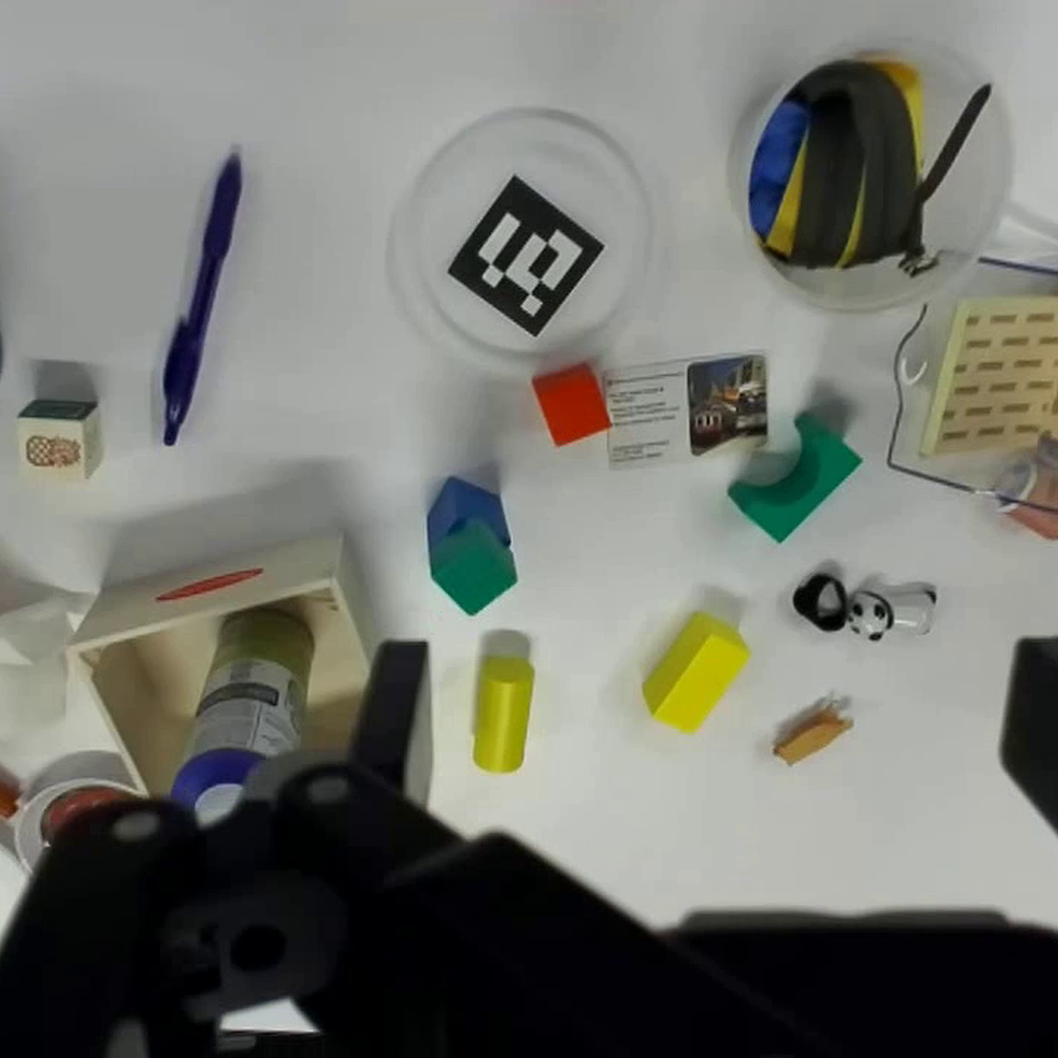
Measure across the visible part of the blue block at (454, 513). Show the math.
Real span ~ 3.7 cm
Edges: (428, 516), (503, 510)
Span in pixels = sqrt((503 - 428)**2 + (516 - 510)**2) = 75 px
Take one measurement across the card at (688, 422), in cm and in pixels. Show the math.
Real span ~ 5.1 cm
Edges: (682, 362), (692, 457)
Span in pixels = sqrt((692 - 682)**2 + (457 - 362)**2) = 96 px
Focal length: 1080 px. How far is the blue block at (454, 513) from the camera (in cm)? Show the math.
Depth = focal length * real span / span in pixels = 1080 * 3.7 / 75 = 53.3 cm
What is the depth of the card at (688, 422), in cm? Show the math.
Depth = focal length * real span / span in pixels = 1080 * 5.1 / 96 = 57.4 cm
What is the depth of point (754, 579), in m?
0.602
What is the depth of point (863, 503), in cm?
59.0
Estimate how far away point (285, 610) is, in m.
0.576
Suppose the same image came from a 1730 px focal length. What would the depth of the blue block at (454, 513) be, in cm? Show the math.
Depth = focal length * real span / span in pixels = 1730 * 3.7 / 75 = 85.3 cm
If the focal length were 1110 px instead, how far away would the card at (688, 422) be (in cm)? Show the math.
Depth = focal length * real span / span in pixels = 1110 * 5.1 / 96 = 59.0 cm
